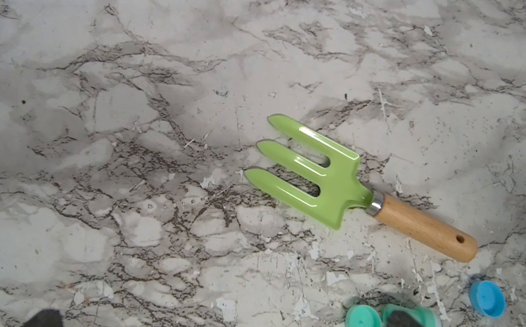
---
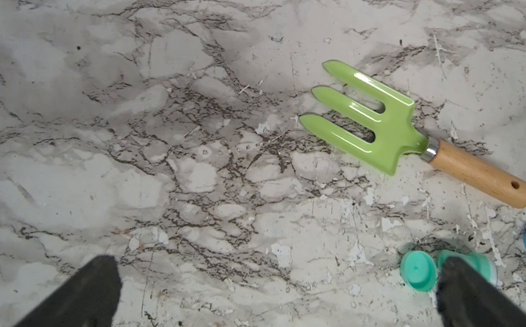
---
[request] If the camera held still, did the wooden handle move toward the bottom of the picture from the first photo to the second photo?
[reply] no
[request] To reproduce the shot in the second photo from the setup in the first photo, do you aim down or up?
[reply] down
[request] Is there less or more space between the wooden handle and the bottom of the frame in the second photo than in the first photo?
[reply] more
